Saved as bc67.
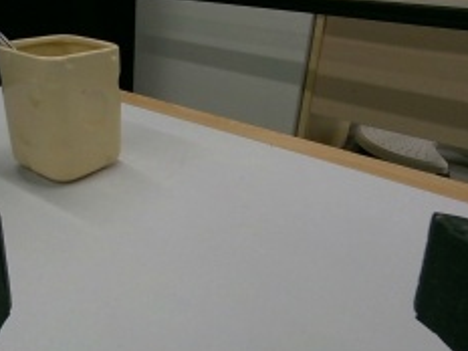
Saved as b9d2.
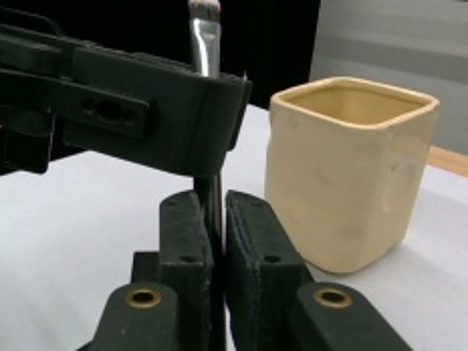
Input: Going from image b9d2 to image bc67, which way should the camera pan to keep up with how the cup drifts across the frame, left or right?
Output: Left
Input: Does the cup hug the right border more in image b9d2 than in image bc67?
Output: Yes
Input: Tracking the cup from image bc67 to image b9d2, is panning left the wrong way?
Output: Yes
